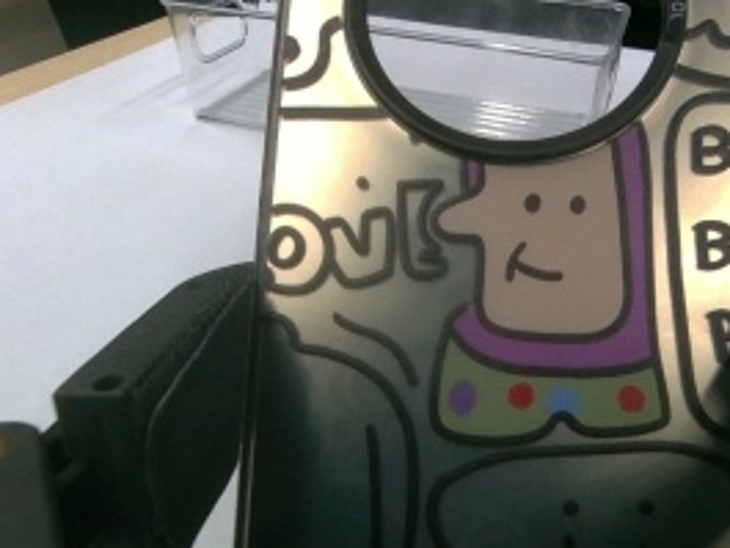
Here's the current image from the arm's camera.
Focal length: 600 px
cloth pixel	Not visible.
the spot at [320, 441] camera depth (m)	0.082
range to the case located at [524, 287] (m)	0.082
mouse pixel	Not in frame.
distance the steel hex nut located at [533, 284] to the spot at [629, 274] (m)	Not found.
